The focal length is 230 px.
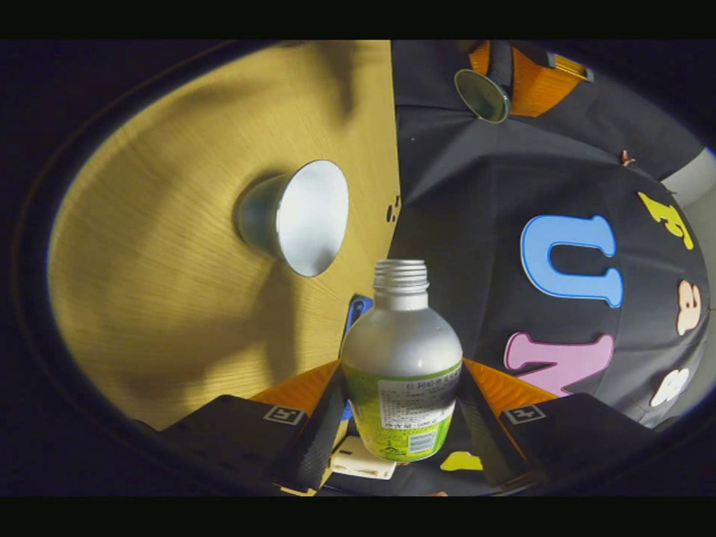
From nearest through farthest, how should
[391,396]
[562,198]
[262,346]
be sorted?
[391,396] → [262,346] → [562,198]

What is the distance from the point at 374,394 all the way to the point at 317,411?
1.24 inches

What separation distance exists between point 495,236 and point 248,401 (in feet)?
1.815

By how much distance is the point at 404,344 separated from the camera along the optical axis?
3.78 inches

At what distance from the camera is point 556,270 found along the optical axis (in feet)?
1.143

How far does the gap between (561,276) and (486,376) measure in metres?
0.446

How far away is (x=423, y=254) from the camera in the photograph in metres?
0.540

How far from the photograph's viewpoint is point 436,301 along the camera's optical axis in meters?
0.483

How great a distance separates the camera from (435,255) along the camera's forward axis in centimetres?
51.9

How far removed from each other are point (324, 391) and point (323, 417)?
0.069 ft

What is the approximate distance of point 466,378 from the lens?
102 millimetres

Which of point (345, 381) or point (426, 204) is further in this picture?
point (426, 204)

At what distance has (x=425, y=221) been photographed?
57.0 cm

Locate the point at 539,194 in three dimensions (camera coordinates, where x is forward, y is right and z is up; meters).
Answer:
(0.435, 0.483, 0.257)

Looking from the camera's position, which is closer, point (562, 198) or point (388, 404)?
point (388, 404)

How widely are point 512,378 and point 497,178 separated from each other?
0.627 metres

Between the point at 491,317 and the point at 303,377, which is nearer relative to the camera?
the point at 303,377

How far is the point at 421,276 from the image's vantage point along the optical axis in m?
0.110

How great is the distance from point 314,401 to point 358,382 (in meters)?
0.026

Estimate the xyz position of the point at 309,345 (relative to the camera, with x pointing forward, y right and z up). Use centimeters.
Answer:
(24.4, -5.9, -9.9)

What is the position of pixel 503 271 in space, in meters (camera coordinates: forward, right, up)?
(0.417, 0.313, -0.001)

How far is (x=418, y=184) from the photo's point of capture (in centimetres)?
63.9

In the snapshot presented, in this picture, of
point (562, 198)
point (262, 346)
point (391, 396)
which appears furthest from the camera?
point (562, 198)
